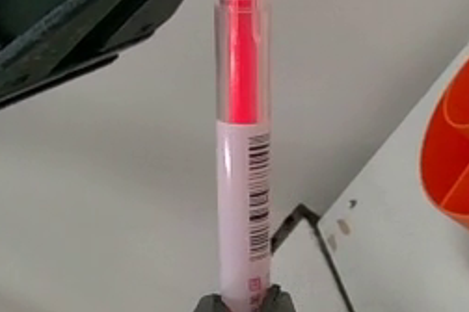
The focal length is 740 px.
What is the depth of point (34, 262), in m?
0.762
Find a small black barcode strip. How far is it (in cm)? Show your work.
Position in the image: (259, 147)
Opposite edges: (258, 136), (258, 259)
Size in pixels = 259 - 136 = 123 px
Real size ~ 2.3 cm
Distance from the camera = focal length * real size / size in pixels = 740 * 2.3 / 123 = 13.8 cm
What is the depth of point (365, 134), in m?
0.747
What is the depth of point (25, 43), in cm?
14.5
